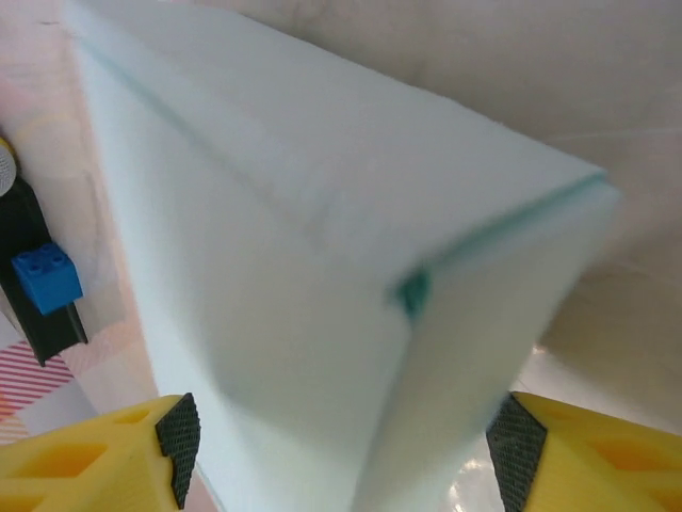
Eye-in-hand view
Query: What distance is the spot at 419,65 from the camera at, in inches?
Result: 3.4 inches.
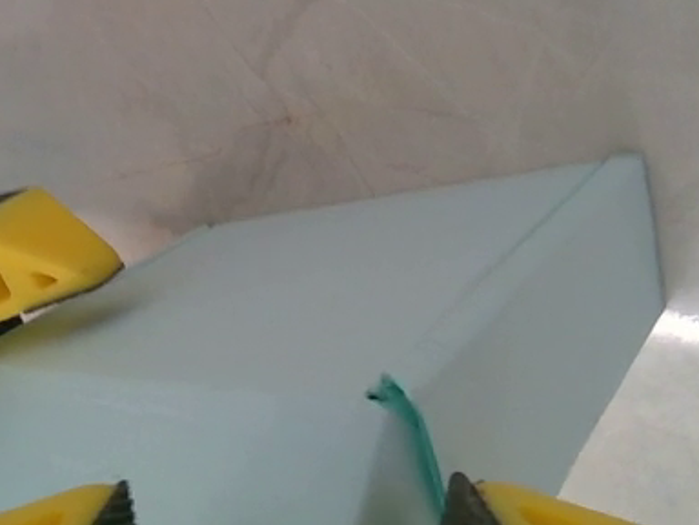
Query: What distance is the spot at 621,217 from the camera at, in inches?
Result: 6.2 inches.
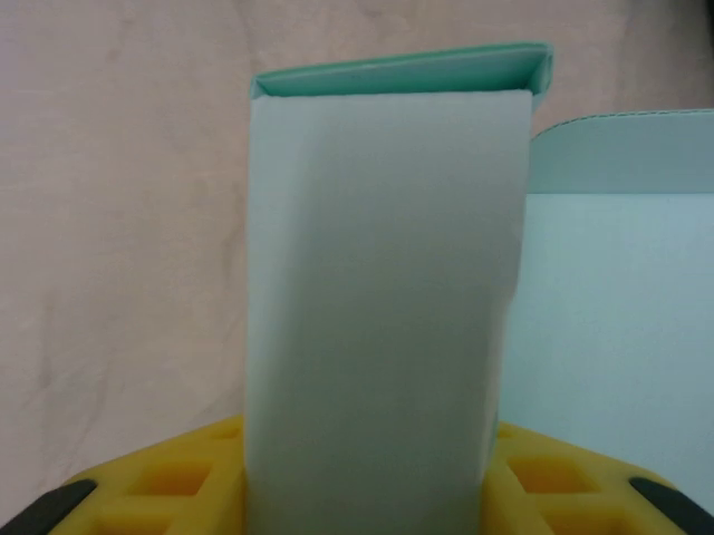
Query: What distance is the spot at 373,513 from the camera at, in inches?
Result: 2.5 inches.
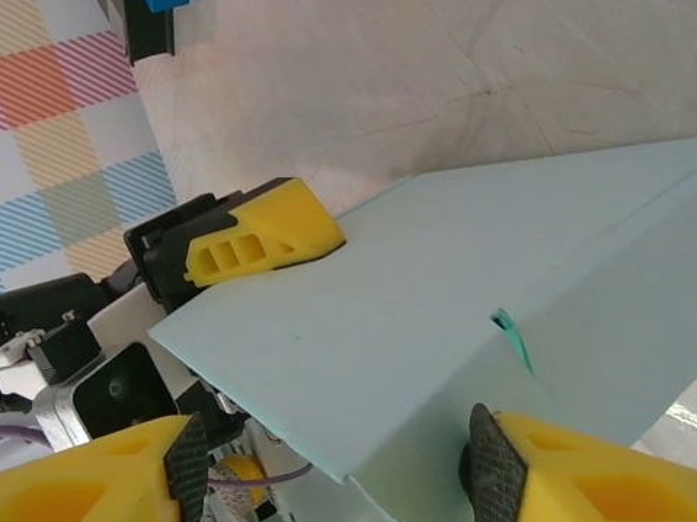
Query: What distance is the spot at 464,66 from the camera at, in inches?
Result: 8.9 inches.
